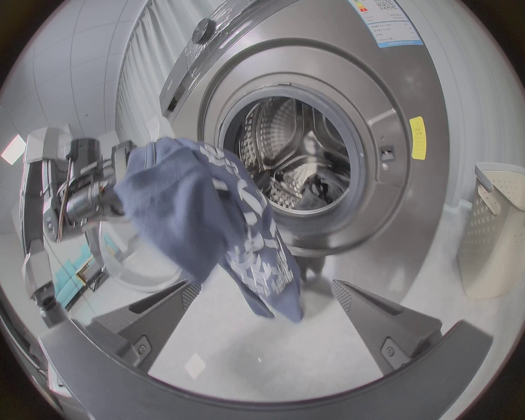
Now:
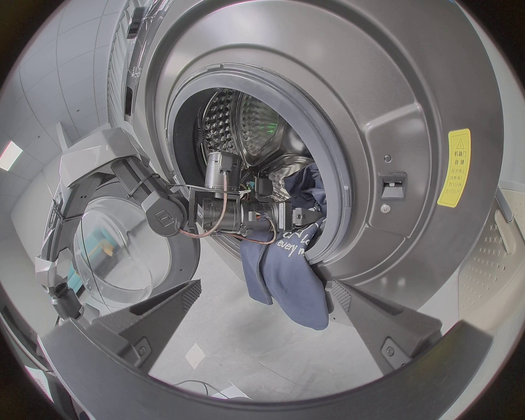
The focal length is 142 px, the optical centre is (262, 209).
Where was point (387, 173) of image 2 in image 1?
[383, 145]
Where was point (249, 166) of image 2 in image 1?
[266, 169]
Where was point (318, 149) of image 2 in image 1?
[345, 134]
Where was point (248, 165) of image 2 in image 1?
[265, 167]
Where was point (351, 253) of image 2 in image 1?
[367, 208]
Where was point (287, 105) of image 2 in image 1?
[329, 110]
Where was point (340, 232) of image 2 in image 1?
[359, 189]
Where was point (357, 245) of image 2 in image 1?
[371, 199]
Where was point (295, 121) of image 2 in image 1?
[333, 119]
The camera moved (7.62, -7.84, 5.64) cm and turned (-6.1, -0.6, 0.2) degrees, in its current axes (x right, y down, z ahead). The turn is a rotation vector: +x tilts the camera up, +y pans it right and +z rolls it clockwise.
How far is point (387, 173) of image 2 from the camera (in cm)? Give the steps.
Match in image 1: (383, 145)
Lens distortion: too large to triangulate
Estimated depth ≈ 8.3 cm
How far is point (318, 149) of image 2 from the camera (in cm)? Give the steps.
Match in image 1: (345, 134)
Lens distortion: too large to triangulate
Estimated depth ≈ 10.0 cm
